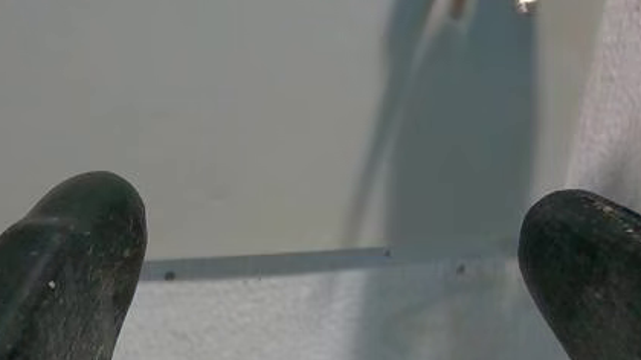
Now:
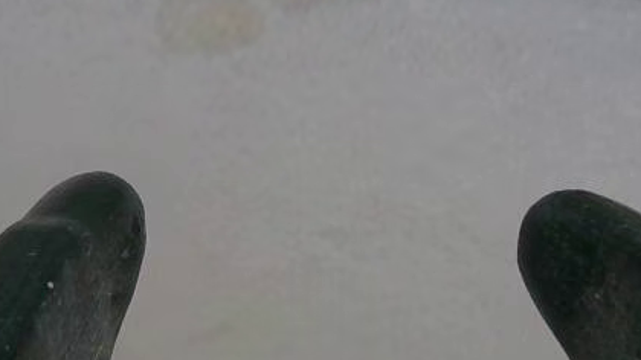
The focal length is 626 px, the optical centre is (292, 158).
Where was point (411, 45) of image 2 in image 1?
hidden
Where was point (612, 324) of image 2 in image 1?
on the gripper
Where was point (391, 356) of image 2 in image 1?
out of view
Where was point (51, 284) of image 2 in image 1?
on the gripper
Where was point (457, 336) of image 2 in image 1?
out of view
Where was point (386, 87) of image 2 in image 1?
out of view
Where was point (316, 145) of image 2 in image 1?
out of view
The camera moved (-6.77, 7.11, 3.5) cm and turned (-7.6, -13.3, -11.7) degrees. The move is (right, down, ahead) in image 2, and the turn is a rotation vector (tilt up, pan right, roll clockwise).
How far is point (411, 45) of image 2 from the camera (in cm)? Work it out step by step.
Match in image 1: hidden, so can't triangulate
Depth ≈ 23.3 cm
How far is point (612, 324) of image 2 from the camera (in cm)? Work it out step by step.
Match in image 1: it moves with the camera, so can't triangulate
Depth ≈ 7.8 cm
